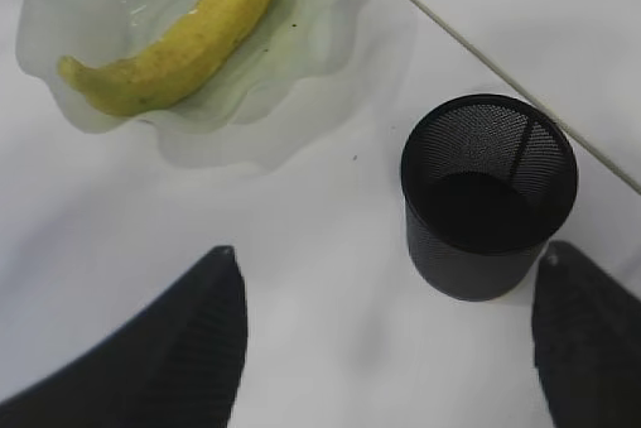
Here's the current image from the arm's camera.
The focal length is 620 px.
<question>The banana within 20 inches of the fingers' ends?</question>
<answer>Yes</answer>
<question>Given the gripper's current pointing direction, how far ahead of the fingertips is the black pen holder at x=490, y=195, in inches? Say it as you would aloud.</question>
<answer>Nine inches</answer>
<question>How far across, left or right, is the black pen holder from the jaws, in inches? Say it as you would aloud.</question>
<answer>Three inches to the right</answer>
